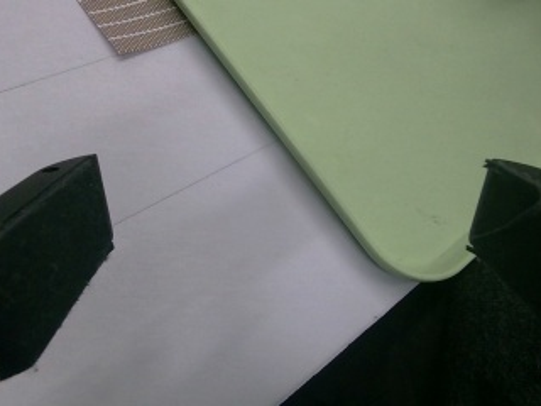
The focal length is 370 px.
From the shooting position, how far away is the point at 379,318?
0.613 feet

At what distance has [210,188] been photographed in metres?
0.185

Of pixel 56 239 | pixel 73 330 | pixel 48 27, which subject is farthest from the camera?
pixel 48 27

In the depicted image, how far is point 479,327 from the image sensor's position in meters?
0.209

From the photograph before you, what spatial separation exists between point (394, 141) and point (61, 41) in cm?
20.1

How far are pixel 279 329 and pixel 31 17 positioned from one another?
21.6 centimetres

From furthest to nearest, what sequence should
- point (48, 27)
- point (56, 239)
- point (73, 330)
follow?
point (48, 27) → point (73, 330) → point (56, 239)

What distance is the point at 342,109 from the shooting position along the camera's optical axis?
0.736 feet

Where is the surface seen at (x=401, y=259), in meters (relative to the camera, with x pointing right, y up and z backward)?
(0.068, -0.029, -0.191)

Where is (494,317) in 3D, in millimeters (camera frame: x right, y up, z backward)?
(126, -64, -207)

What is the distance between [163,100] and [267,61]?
0.231ft

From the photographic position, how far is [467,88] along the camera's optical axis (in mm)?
258

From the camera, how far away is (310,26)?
248 mm

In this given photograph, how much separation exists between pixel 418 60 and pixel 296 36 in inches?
3.52

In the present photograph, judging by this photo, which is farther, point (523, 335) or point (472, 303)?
point (472, 303)

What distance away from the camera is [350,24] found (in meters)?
0.258

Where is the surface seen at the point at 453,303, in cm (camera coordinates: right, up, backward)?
(10.9, -6.0, -21.8)

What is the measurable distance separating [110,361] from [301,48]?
0.206m

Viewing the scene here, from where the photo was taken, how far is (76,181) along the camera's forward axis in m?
0.074

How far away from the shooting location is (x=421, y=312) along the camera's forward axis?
8.03 inches

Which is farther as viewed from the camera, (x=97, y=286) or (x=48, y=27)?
(x=48, y=27)

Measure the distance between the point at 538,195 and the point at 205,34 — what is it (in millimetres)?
201

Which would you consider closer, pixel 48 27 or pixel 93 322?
pixel 93 322
